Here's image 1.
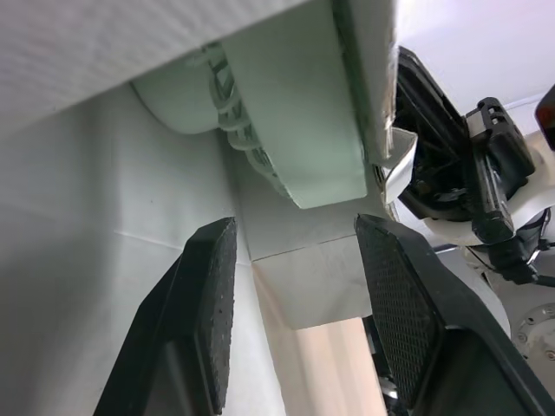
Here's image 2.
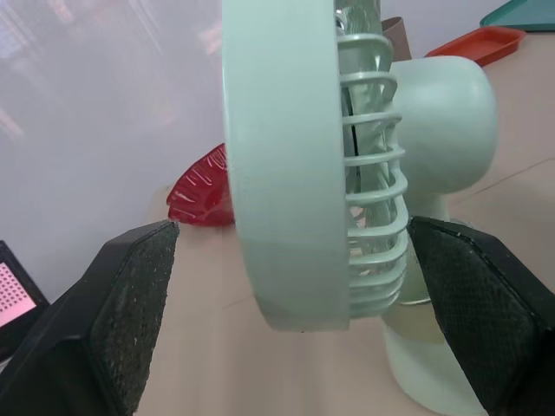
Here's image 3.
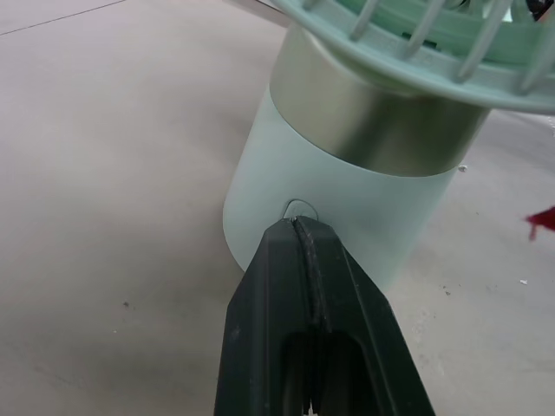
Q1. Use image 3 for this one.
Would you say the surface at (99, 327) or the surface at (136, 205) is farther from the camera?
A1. The surface at (136, 205)

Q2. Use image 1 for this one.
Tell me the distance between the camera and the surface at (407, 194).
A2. 17.8 cm

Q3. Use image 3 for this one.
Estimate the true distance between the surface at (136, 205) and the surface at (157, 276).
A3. 3.5 cm

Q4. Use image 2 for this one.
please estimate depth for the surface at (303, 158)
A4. 7.0 cm

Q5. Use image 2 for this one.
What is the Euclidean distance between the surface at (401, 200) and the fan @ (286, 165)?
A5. 4.1 cm

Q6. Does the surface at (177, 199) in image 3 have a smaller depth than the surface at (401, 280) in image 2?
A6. Nope

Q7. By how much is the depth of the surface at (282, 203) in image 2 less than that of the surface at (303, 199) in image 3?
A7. 2.3 cm

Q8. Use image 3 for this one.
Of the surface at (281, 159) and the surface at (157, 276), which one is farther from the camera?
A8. The surface at (157, 276)

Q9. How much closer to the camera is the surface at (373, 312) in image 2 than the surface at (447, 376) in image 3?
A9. 3.3 cm

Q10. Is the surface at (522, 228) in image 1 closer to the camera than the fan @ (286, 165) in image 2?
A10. Nope

